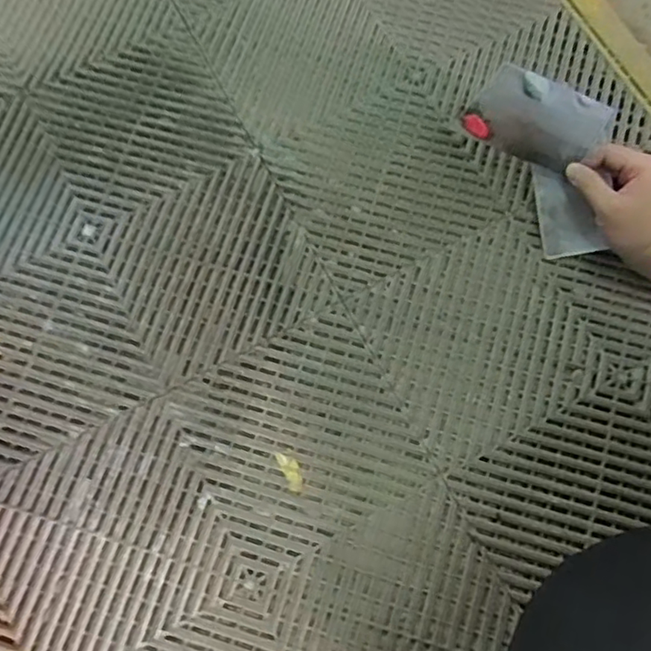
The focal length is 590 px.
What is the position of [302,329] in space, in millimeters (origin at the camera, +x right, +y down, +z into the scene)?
(-23, 4, 615)

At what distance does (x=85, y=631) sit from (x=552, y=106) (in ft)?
2.131

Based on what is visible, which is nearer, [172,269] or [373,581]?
[373,581]

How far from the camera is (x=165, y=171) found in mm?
685

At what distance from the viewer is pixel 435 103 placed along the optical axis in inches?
26.90

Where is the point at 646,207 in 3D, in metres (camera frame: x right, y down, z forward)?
(0.296, -0.108, 0.534)

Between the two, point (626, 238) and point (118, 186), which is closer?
point (626, 238)

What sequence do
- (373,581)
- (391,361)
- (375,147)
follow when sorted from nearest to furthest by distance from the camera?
(373,581)
(391,361)
(375,147)

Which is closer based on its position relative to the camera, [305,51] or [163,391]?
[163,391]

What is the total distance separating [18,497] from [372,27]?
2.115 ft

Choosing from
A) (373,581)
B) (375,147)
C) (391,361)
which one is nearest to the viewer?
(373,581)

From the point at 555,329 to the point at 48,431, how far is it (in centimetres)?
51.6

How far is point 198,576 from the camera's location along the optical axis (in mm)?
549

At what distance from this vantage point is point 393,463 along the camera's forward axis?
22.41 inches

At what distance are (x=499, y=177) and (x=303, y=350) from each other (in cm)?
28.7

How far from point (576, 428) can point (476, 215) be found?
246 mm

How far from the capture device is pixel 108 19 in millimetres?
744

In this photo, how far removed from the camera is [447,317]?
1.994ft

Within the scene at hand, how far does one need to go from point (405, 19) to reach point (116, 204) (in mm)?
403

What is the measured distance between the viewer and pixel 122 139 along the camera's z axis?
69.9 cm

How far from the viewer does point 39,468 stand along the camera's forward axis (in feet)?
1.921

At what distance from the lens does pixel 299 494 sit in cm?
56.4

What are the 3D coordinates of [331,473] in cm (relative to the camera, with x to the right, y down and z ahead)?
(0.6, 14.4, 56.9)
